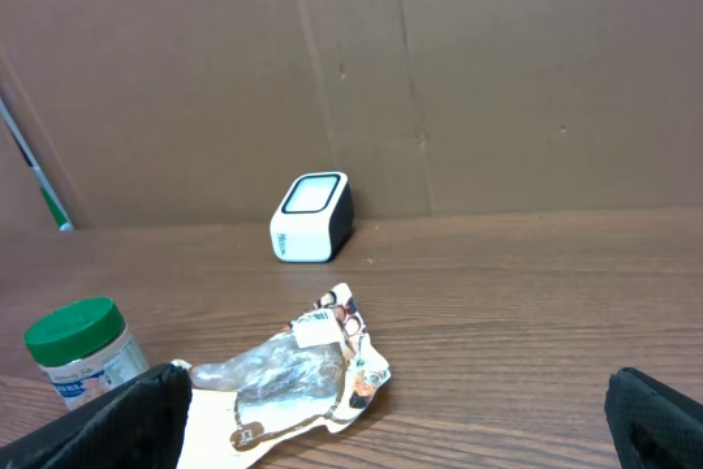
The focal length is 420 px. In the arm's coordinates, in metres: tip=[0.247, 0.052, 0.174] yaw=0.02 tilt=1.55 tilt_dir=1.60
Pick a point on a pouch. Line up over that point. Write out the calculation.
Pouch: pixel (292, 382)
Spot straight below the gripper: below the picture
Gap right in the picture ≈ -0.118 m
Gap up in the picture ≈ 0.178 m
Picture right, in the arm's axes = (cos(yaw), sin(yaw)) = (cos(0.02), sin(0.02)) = (1.000, 0.020)
Picture up, in the arm's axes = (-sin(yaw), cos(yaw)) = (-0.020, 1.000)
Move = gap right · picture right + gap up · picture up = -0.118 · (1.000, 0.020) + 0.178 · (-0.020, 1.000) = (-0.122, 0.176) m
Target = tip + move = (0.247, 0.052) + (-0.122, 0.176) = (0.125, 0.228) m
Length of the move = √((-0.122)² + 0.176²) = 0.214 m
Lined up before moving (within 0.02 m)? 0.214 ≥ 0.02, so no
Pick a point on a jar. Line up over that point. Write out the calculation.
Jar: pixel (73, 341)
Spot straight below the gripper: below the picture
Gap right in the picture ≈ -0.291 m
Gap up in the picture ≈ 0.193 m
Picture right, in the arm's axes = (cos(yaw), sin(yaw)) = (cos(0.02), sin(0.02)) = (1.000, 0.020)
Picture up, in the arm's axes = (-sin(yaw), cos(yaw)) = (-0.020, 1.000)
Move = gap right · picture right + gap up · picture up = -0.291 · (1.000, 0.020) + 0.193 · (-0.020, 1.000) = (-0.295, 0.187) m
Target = tip + move = (0.247, 0.052) + (-0.295, 0.187) = (-0.048, 0.239) m
Length of the move = √((-0.295)² + 0.187²) = 0.349 m
Lined up before moving (within 0.02 m)? 0.349 ≥ 0.02, so no
